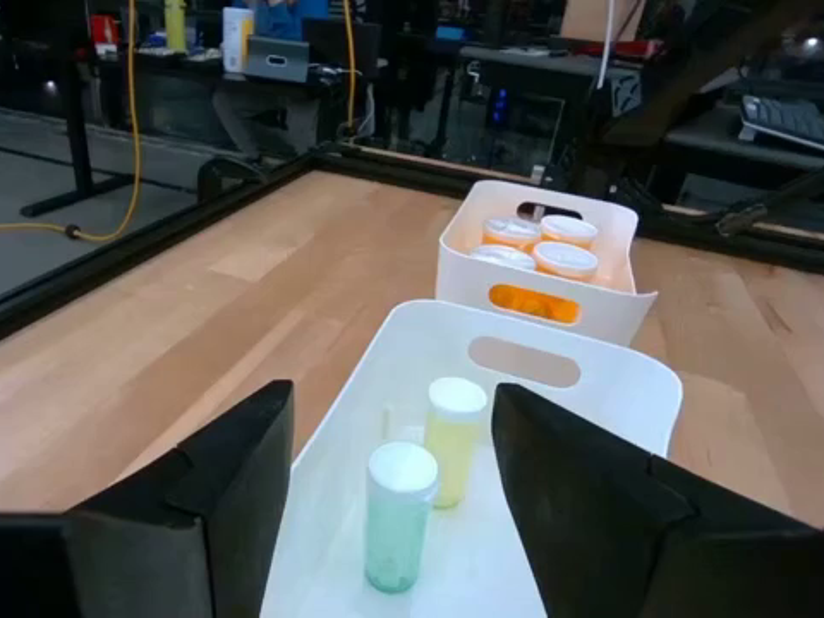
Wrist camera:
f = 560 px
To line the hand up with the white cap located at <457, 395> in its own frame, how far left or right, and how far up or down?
40 millimetres right, 66 millimetres down
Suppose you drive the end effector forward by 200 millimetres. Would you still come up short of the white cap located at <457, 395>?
No
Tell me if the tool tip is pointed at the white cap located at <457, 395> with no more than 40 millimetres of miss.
No
